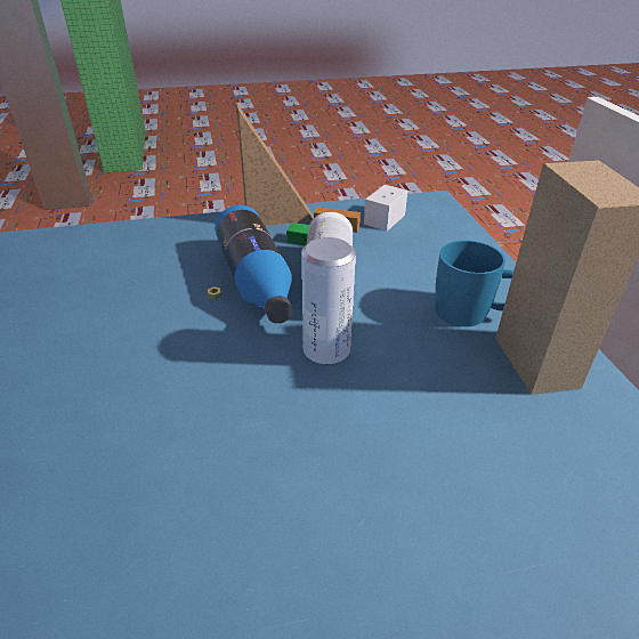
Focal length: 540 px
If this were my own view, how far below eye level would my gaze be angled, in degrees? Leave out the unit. 38
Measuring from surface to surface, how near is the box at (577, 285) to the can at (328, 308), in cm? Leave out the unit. 17.2
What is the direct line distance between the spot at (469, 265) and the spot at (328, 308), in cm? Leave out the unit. 22.6
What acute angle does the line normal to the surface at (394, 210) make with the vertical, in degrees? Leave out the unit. 89
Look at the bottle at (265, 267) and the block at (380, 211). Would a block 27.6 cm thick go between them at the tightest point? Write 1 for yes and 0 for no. 0
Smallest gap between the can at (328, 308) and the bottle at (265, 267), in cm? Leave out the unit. 2.4
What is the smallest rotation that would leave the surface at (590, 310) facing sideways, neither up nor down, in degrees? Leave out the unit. 0
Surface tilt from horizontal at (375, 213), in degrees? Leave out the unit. 90
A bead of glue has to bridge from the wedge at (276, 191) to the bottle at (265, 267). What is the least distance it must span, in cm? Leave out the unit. 5.4
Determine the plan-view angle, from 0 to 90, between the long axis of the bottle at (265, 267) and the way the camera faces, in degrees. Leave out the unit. 20
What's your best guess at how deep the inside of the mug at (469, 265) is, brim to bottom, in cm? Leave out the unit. 7.7
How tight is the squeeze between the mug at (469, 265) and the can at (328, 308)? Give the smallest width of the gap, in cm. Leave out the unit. 12.1
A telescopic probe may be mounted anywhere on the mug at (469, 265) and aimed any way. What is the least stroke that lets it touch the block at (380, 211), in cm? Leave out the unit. 18.0
